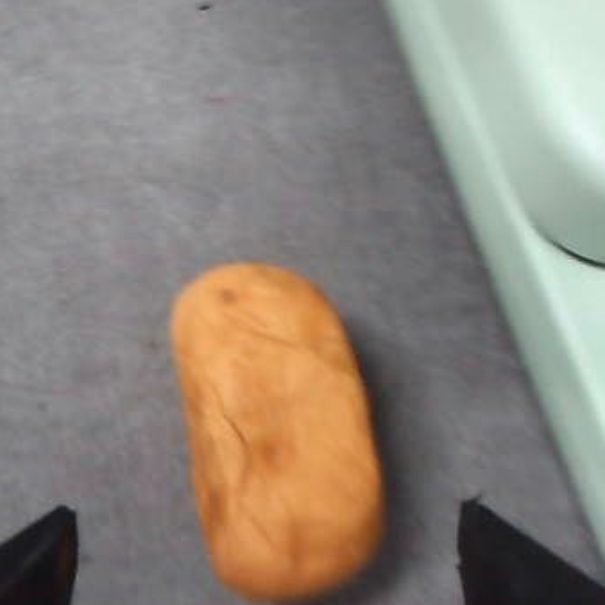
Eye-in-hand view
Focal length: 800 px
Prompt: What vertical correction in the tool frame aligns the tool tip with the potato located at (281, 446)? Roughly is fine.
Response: 1 inch down

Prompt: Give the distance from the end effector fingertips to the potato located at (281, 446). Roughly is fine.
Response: ~3 inches

